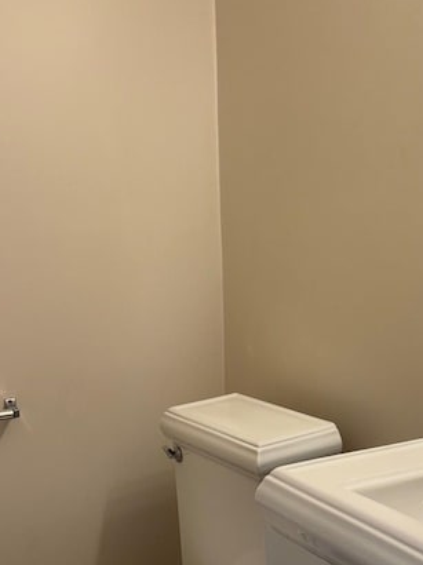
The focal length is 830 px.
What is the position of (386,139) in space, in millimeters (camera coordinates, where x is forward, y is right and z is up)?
(1659, 356, 290)

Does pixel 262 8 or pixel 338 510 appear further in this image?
pixel 262 8

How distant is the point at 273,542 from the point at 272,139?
951 mm

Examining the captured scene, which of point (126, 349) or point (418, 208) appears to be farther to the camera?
point (126, 349)

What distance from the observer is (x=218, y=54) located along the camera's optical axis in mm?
2254

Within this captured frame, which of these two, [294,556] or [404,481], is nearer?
[404,481]

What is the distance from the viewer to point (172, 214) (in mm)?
2227

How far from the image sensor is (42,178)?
2.04 metres

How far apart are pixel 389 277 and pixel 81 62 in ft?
3.14

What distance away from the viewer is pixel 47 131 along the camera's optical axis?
6.70ft

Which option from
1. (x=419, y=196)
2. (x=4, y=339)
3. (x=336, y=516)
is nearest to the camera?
(x=336, y=516)

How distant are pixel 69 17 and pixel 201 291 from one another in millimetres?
777

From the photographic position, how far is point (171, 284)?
2.24 m

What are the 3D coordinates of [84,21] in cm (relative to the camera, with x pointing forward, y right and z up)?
(208, -31, 65)

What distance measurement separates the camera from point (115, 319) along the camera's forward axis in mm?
2159

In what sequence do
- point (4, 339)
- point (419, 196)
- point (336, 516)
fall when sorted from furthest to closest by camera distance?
point (4, 339) → point (419, 196) → point (336, 516)

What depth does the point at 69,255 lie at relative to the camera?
2.09m

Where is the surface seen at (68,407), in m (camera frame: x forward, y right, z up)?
(2.11, -0.35, -0.31)

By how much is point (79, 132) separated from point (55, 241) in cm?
28

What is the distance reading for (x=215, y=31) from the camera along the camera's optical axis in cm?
226

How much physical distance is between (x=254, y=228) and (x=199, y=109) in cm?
38

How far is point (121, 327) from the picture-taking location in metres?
2.17

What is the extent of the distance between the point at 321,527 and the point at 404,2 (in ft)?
3.39
